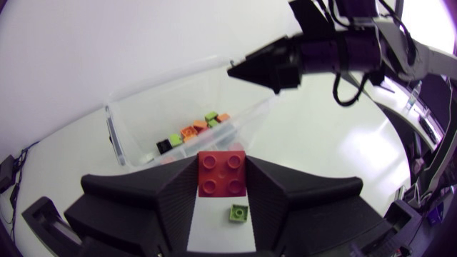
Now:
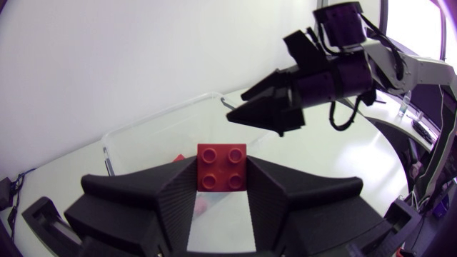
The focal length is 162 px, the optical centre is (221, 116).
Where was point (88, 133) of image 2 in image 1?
[93, 100]
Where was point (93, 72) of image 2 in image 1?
[99, 38]
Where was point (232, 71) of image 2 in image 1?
[242, 40]
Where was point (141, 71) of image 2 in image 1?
[148, 35]
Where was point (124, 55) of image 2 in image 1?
[131, 20]
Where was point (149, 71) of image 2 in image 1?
[157, 36]
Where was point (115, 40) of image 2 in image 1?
[122, 5]
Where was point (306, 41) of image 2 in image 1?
moved
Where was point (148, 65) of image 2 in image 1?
[155, 30]
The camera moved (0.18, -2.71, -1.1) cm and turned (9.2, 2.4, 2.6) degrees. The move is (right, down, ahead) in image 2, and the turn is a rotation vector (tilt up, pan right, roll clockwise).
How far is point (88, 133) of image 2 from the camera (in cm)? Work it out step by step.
In image 1: (93, 100)
Lens distortion: too large to triangulate
Depth by eye ~ 43.4 cm
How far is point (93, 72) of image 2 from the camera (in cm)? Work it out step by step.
In image 1: (99, 38)
Lens distortion: too large to triangulate
Depth by eye ~ 37.3 cm
